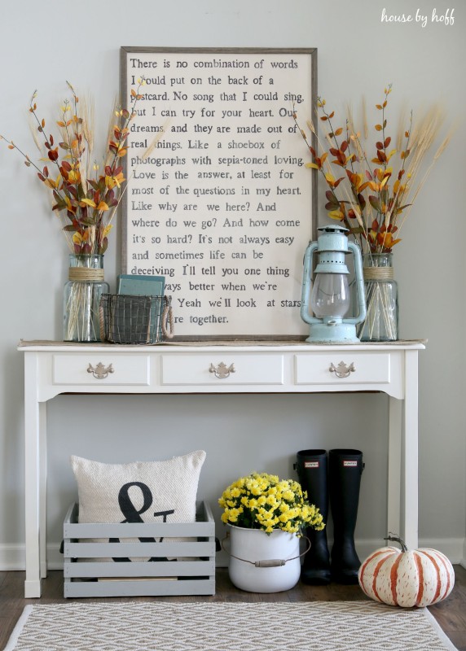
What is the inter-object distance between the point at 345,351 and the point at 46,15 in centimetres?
174

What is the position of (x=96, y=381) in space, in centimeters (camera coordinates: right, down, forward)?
(-48, 20, 253)

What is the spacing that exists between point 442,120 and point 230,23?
927mm

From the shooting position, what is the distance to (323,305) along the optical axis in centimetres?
267

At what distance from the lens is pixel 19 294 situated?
2.81 m

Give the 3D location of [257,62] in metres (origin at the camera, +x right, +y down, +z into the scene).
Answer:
(0.10, -1.04, 2.83)

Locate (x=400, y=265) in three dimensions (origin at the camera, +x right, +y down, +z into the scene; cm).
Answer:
(67, -24, 289)

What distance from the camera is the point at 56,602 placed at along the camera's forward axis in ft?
8.12

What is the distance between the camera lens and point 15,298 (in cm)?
281

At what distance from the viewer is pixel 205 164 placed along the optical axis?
2834 mm

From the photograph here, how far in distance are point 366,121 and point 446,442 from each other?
52.2 inches

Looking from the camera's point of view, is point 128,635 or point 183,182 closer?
point 128,635

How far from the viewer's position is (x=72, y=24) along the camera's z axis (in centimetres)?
280

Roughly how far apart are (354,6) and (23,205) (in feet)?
5.01

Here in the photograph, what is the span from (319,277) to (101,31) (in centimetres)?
128

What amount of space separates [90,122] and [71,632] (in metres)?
1.83

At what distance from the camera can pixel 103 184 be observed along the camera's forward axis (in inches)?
108

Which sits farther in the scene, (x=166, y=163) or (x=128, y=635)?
(x=166, y=163)

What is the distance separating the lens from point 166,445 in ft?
9.40

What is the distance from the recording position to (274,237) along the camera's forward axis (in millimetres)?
2838

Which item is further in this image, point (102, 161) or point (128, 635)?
point (102, 161)
